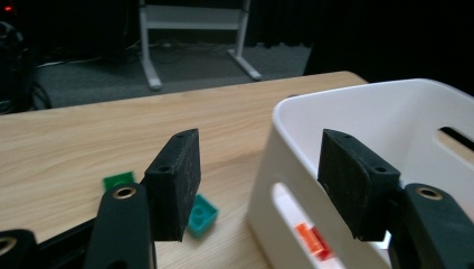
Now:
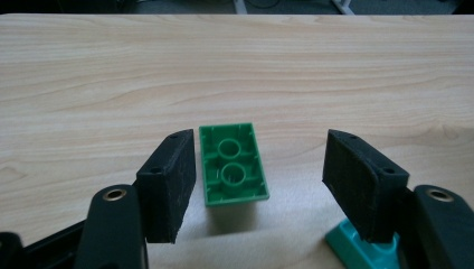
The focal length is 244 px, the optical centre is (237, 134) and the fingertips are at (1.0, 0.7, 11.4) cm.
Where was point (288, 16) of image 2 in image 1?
[164, 95]
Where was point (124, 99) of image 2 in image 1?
[49, 171]
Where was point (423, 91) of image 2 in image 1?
[242, 132]
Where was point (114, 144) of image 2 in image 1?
[47, 200]
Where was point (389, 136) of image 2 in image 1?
[220, 162]
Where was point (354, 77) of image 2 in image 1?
[203, 131]
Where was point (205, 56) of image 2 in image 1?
[105, 133]
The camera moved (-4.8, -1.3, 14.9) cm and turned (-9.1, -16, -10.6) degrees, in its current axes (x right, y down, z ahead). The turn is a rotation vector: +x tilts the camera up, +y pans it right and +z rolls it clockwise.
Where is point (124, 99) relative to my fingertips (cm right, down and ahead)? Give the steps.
Same point in image 1: (49, 171)
Lens distortion: small, but there's too little parallax to triangulate reliably
Depth ≈ 18.0 cm
Right of the camera = (x − centre x) × depth / focal length = (124 − 237) × 18.0 / 244 = -8.3 cm
Down from the camera = (y − centre y) × depth / focal length = (99 − 134) × 18.0 / 244 = -2.6 cm
From the fingertips = (right, down, depth) − fingertips = (-8.3, -2.6, 18.0) − (1.0, 0.7, 11.4) = (-9.3, -3.3, 6.6) cm
Would closing now pinch that exact spot? no
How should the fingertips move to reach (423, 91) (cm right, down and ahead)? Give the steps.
Same point in image 1: (242, 132)
Lens distortion: small
With the camera's turn undone = (242, 132) rotated by (9.1, 16, 10.6) degrees = (317, 99)
Shift in x = 317 − 423 = -106 px
Pixels from centre = 317 − 237 = 80 px
Depth = (focal length × move right − pixels from centre × move ahead) / shift = (244 × (-4.8) − 80 × 14.9) / (-106) = (-1171.2 − 1192) / (-106) = -2363.2 / (-106) = 22.3 cm
Right of the camera ≈ 17.2 cm
Down from the camera ≈ -4.0 cm
From the fingertips = (right, down, depth) − fingertips = (17.2, -4.0, 22.3) − (1.0, 0.7, 11.4) = (16.2, -4.7, 10.9) cm
Would closing now pinch that exact spot? no
